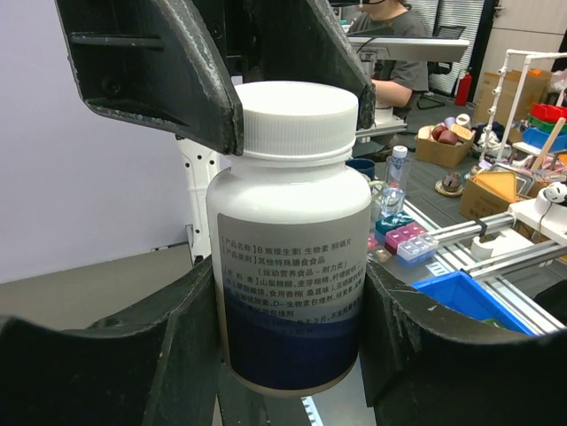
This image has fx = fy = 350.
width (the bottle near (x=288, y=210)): 2 inches
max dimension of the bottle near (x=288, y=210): 4 inches
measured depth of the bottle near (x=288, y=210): 3 inches
